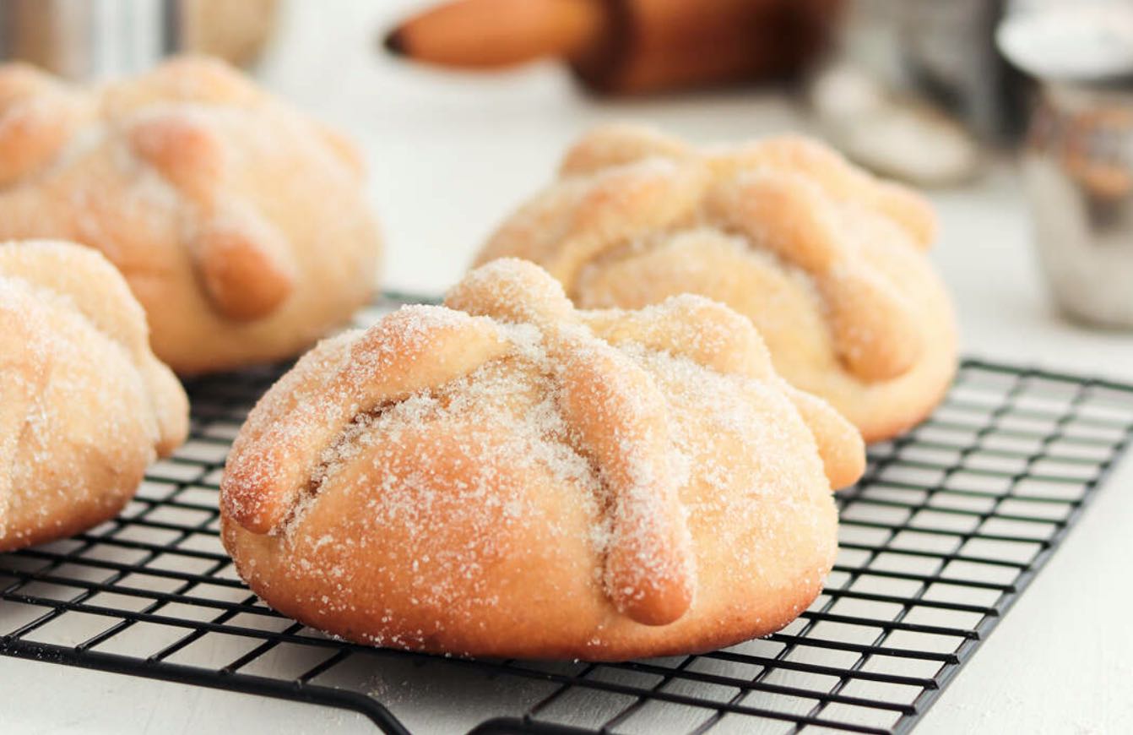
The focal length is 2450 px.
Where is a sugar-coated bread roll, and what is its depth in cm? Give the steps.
Pixel: (539, 481)
Edges: (221, 486), (860, 472)
Apparent size = sqrt((860 - 221)**2 + (486 - 472)**2) = 639 px
Real size ~ 11.0 cm
Distance = focal length * real size / apparent size = 2450 * 11.0 / 639 = 42.2 cm
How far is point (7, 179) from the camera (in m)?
0.554
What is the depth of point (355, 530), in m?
0.418
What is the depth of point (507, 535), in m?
0.410
